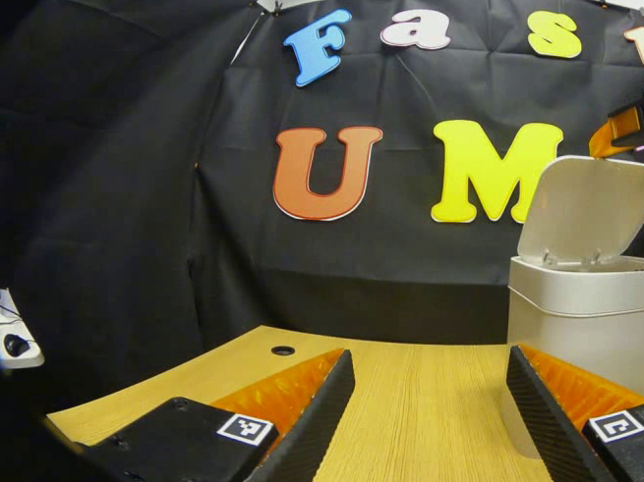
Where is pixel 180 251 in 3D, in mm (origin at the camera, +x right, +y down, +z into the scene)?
(-394, 37, 798)

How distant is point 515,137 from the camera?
0.606m

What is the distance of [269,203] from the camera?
80.9 cm

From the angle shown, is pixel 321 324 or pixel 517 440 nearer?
pixel 517 440

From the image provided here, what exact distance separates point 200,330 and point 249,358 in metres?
0.344

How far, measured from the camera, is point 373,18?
0.768 m

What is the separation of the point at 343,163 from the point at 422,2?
27.76 inches

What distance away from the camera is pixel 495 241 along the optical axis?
2.034 feet

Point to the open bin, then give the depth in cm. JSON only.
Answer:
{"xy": [596, 309], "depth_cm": 17.2}

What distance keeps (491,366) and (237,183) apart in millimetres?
775

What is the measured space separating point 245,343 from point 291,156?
526mm

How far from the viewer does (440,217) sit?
667 millimetres

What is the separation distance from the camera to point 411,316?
0.672m

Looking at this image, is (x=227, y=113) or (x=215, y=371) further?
(x=227, y=113)

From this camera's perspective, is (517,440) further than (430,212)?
No

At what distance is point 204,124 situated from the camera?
81.8 centimetres

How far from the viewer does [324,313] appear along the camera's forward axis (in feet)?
2.455

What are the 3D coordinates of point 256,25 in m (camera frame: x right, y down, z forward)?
(-0.334, -0.847, 0.877)
